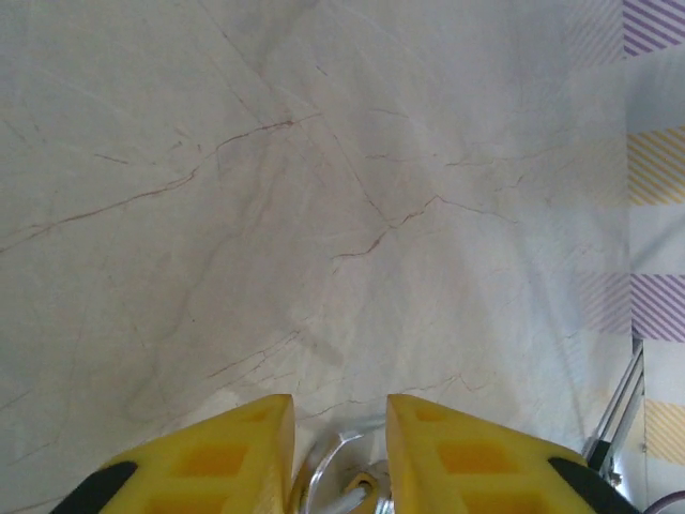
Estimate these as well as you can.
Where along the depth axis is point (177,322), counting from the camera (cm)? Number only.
10.1

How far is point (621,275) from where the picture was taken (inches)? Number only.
17.8

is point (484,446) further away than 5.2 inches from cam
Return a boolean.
false

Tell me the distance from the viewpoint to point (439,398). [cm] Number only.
18.9

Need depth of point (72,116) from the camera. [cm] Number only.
8.5

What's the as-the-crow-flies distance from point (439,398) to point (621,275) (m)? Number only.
0.374

